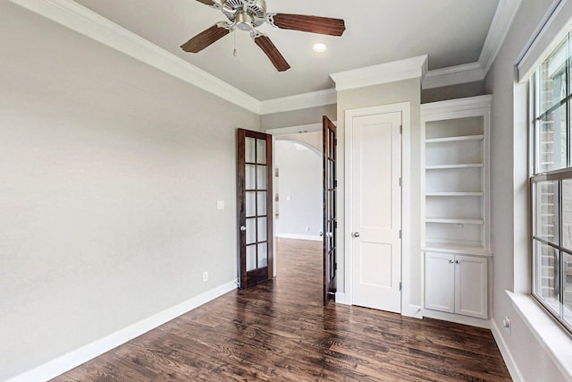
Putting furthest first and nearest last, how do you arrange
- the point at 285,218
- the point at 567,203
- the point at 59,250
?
1. the point at 285,218
2. the point at 59,250
3. the point at 567,203

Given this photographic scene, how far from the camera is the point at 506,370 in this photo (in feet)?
6.73

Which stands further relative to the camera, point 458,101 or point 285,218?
point 285,218

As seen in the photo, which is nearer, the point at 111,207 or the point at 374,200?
the point at 111,207

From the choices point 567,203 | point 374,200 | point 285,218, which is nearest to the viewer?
point 567,203

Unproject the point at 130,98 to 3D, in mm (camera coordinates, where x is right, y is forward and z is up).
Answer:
(-1485, 2562, 882)

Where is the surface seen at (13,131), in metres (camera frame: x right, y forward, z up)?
(-1.86, 1.83, 0.40)

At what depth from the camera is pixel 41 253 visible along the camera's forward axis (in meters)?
1.96

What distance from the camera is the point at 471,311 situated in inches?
108

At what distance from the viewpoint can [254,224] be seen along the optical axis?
165 inches

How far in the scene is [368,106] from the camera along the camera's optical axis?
3.18 metres

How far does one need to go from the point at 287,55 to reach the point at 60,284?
9.47 ft

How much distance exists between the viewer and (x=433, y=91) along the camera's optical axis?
3.33 m

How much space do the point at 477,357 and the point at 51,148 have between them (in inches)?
149

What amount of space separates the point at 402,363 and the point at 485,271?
1.32 meters

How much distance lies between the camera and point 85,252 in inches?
87.0

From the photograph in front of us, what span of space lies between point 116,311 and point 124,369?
0.52 metres

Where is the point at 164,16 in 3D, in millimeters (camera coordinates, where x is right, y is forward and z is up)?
(-1018, 2232, 1454)

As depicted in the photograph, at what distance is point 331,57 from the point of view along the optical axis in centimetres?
288

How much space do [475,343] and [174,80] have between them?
399cm

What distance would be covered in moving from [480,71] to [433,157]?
3.46ft

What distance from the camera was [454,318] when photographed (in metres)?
2.83

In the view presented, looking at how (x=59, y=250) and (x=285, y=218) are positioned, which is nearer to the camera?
(x=59, y=250)
